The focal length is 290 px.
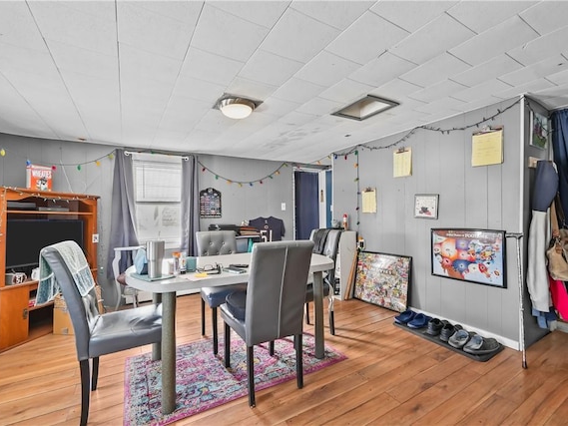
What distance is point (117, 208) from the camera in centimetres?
398

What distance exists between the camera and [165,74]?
6.55 ft

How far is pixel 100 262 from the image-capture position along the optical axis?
393 centimetres

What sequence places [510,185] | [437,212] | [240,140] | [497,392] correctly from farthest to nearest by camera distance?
[240,140] → [437,212] → [510,185] → [497,392]

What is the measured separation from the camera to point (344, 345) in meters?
2.65

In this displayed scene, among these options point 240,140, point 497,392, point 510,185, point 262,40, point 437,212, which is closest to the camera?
point 262,40

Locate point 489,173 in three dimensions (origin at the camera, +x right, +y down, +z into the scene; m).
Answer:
(1.95, -0.38, 2.69)

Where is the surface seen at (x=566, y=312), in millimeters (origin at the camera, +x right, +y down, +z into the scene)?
(2455, 867, 2448)

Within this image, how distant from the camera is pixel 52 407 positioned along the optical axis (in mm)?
1871

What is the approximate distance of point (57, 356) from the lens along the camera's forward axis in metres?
2.58

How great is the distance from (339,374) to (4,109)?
3679 mm

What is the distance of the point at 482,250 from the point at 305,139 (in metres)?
2.37

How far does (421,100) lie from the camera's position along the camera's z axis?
8.29ft

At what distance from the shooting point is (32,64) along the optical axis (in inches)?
73.0

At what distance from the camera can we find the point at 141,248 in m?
2.00

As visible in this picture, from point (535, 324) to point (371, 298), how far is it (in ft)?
5.34

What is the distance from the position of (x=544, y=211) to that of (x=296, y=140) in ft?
8.83

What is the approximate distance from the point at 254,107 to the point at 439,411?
8.72ft

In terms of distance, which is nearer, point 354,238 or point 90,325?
point 90,325

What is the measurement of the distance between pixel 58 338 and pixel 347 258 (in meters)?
3.46

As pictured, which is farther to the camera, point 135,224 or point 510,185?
point 135,224

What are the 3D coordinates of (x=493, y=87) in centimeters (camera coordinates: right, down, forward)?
(169, -102, 228)

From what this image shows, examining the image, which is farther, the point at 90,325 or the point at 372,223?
the point at 372,223
